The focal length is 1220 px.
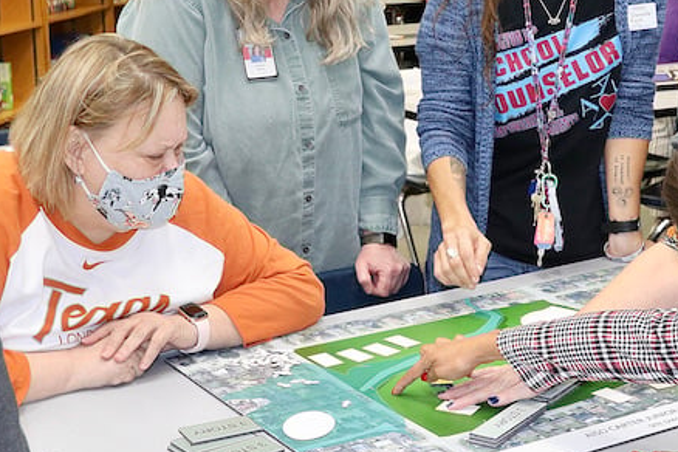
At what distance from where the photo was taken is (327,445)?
5.29 ft

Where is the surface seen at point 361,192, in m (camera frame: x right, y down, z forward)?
(0.05, -0.07, 2.51)

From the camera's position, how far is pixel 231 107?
2307 mm

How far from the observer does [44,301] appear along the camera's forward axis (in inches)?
73.6

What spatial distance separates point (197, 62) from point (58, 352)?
68 centimetres

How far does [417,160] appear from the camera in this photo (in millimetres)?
3570

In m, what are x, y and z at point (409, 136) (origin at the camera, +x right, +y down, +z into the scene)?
(0.23, -0.29, 3.95)

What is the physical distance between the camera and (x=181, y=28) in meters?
2.27

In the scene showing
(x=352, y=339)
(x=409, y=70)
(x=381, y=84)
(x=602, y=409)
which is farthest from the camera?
(x=409, y=70)

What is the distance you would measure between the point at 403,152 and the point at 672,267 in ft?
2.56

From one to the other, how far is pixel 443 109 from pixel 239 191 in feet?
1.40

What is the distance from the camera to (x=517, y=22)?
90.7 inches

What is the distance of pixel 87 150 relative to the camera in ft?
6.05

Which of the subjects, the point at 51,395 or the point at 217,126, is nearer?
the point at 51,395

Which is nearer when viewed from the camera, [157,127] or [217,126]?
[157,127]

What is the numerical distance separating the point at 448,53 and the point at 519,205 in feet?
1.09

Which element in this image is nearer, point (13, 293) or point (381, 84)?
point (13, 293)

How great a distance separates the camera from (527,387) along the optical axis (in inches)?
67.4

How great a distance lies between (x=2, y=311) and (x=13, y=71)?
16.3 feet

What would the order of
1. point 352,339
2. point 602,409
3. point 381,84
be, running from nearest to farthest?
1. point 602,409
2. point 352,339
3. point 381,84

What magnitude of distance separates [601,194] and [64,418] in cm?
117

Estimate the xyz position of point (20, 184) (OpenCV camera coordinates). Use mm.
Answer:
(-471, -63, 1863)

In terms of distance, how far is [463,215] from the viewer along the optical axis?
7.23 feet
